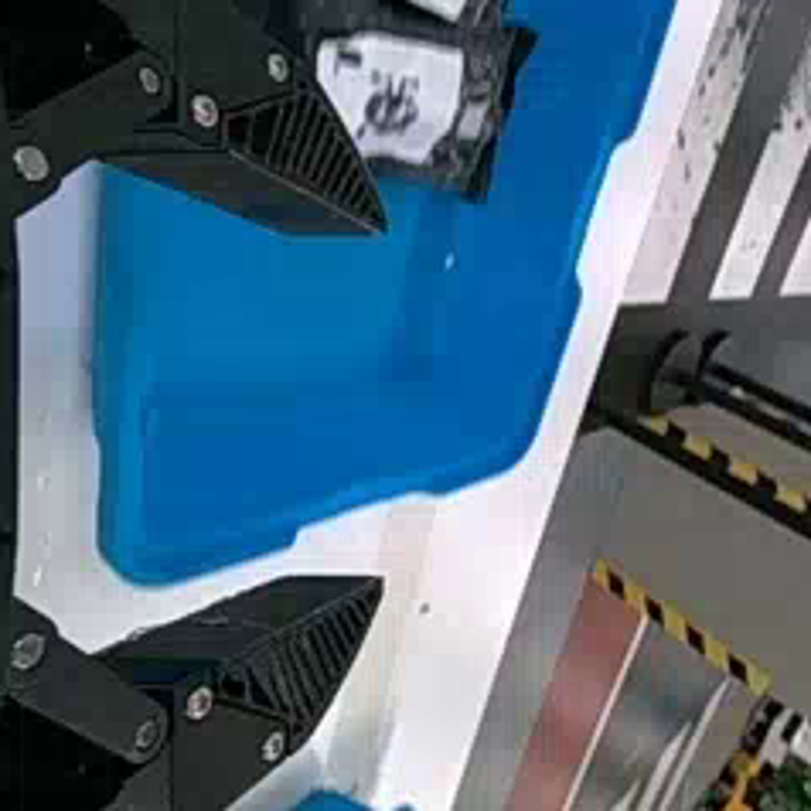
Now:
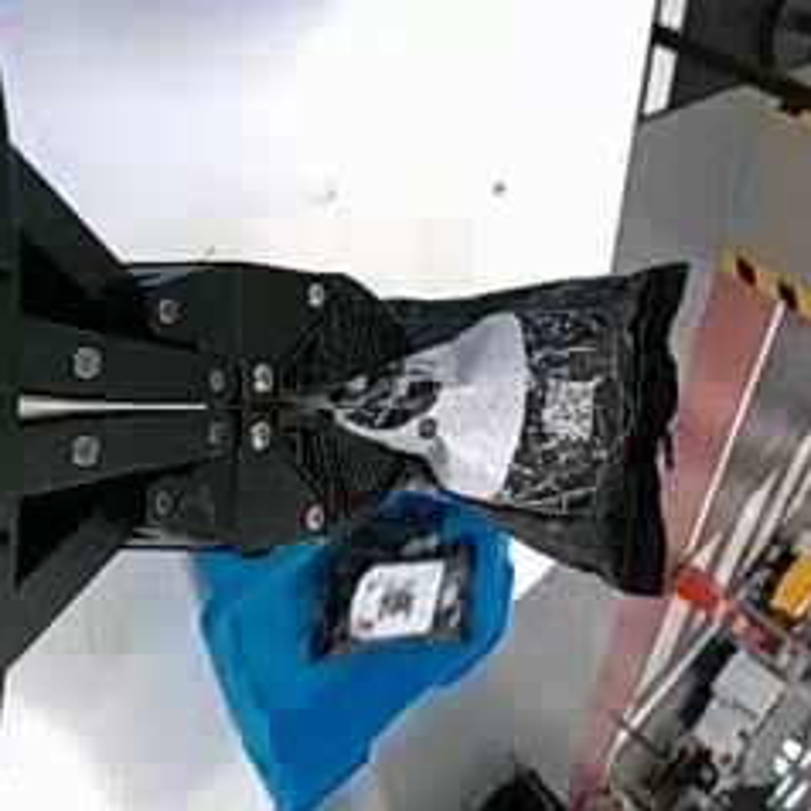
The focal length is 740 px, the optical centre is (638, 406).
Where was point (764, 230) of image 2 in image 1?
[636, 551]
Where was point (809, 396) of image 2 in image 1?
[671, 705]
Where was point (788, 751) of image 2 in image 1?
out of view
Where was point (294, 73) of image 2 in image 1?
[293, 565]
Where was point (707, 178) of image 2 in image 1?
[585, 499]
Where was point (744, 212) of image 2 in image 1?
[618, 530]
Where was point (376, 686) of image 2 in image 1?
out of view
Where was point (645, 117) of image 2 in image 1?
hidden
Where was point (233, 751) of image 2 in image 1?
out of view
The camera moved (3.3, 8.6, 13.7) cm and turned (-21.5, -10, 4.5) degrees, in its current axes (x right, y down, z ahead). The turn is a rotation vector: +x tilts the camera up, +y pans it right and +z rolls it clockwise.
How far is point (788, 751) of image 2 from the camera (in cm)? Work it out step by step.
Match in image 1: out of view, so can't triangulate
Depth by eye ≈ 805.8 cm
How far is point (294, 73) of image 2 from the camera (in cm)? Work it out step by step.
Match in image 1: (293, 565)
Lens distortion: small
Without the rotation = (293, 565) rotated by (21.5, 10, -4.5) degrees = (446, 302)
Shift in y = 302 - 73 = 229 px
Pixels from centre = 302 - 406 = -104 px
Depth = (focal length · move down - pixels from centre · move ahead) / shift = (740 · 8.6 - (-104) · 13.7) / 229 = (6364 - (-1424.8)) / 229 = 7788.8 / 229 = 34.0 cm
